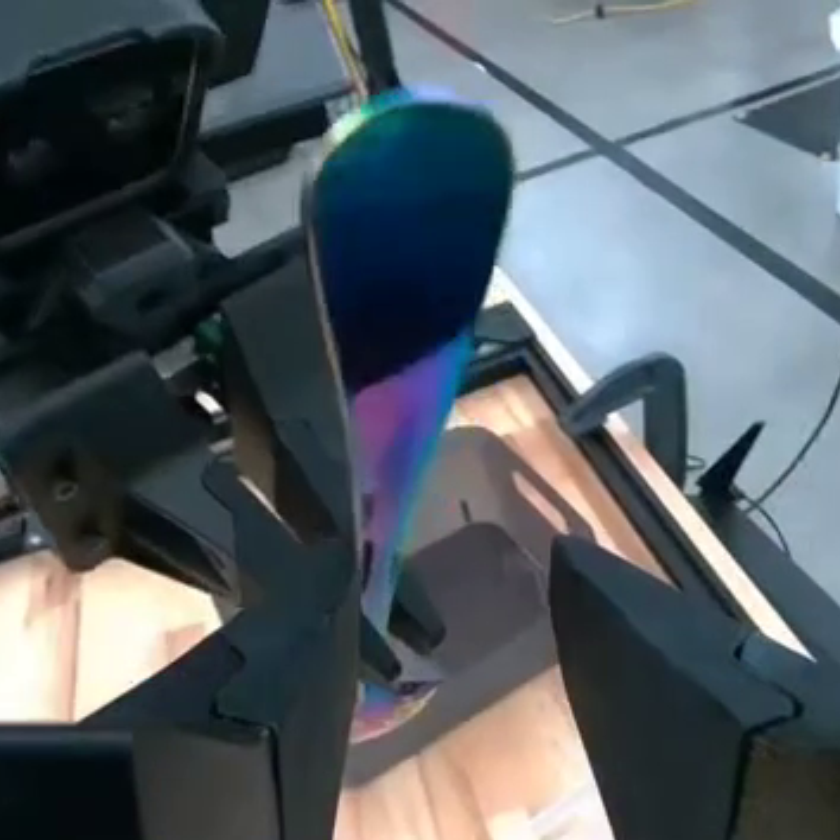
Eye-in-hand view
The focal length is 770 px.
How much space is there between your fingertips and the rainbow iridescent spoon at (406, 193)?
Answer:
5.3 centimetres
